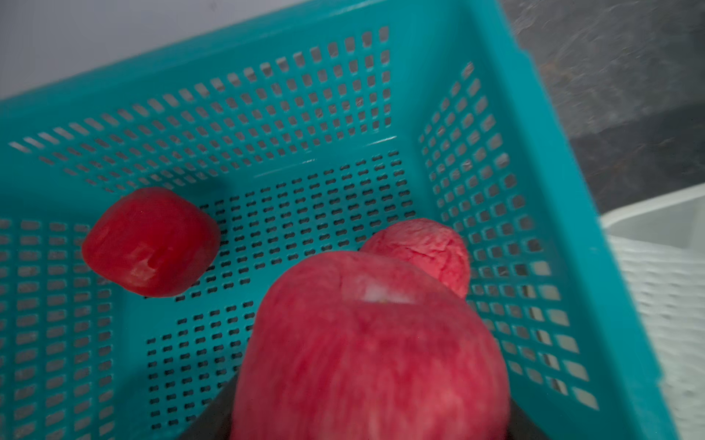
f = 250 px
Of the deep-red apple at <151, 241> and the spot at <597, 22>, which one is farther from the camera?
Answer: spot at <597, 22>
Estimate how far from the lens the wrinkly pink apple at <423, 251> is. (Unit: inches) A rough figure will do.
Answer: 5
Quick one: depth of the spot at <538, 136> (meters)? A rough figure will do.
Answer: 0.11
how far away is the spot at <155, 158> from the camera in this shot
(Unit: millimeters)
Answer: 193
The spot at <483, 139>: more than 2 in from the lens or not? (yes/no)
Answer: Yes.
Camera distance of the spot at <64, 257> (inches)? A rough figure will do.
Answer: 8
